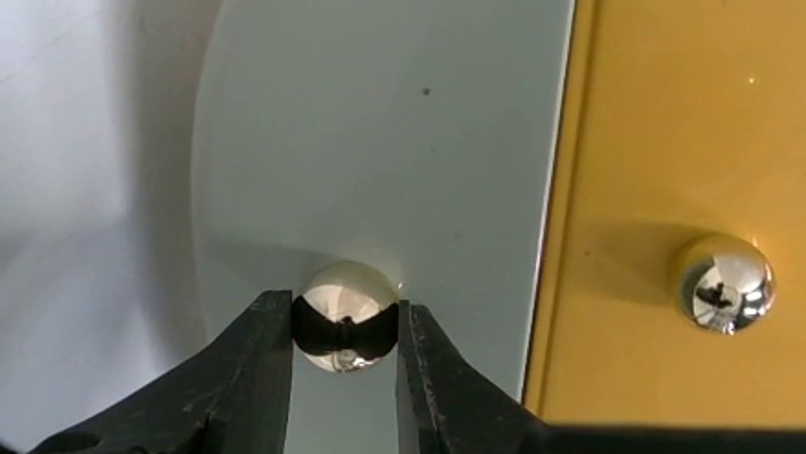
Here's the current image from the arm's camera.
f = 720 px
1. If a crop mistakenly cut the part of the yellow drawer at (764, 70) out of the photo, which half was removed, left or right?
right
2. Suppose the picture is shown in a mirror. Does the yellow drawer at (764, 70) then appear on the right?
no
